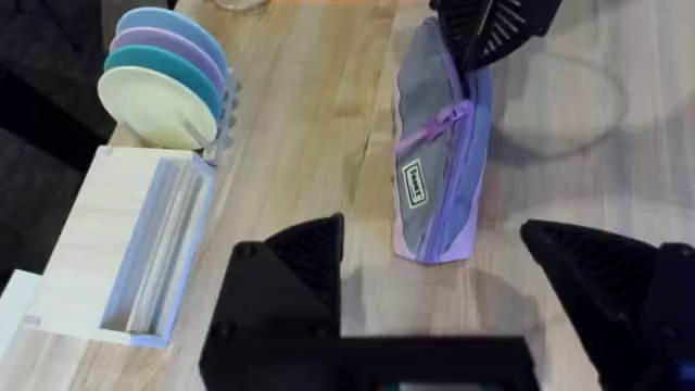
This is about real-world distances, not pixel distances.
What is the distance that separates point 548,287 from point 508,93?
0.20 metres

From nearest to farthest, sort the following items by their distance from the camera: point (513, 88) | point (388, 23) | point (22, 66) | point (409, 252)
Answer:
point (409, 252), point (513, 88), point (388, 23), point (22, 66)

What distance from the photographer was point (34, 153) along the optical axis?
1.62 m

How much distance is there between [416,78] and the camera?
37.6cm

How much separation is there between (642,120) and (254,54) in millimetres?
434

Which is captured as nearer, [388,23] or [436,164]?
[436,164]

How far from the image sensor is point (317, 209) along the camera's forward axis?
1.326 ft

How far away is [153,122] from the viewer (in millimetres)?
406

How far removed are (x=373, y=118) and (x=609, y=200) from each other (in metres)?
0.24

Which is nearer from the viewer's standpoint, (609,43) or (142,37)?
(142,37)

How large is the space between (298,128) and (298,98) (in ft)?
0.14

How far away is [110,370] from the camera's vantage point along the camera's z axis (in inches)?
14.74

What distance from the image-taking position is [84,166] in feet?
4.60

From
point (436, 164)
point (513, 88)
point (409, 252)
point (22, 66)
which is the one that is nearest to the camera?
point (436, 164)

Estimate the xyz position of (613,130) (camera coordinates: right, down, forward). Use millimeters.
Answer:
(263, -67, 387)

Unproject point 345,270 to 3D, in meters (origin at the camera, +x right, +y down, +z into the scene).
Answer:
(0.001, 0.068, 0.374)

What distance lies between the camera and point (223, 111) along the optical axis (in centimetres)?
45.5

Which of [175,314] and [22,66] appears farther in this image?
[22,66]

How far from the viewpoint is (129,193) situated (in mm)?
384

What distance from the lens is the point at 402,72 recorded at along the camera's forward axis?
0.40 metres

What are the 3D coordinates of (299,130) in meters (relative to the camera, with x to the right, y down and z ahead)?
(-0.051, -0.077, 0.445)

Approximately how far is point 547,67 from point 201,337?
44.9 centimetres

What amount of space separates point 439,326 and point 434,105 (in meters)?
0.19
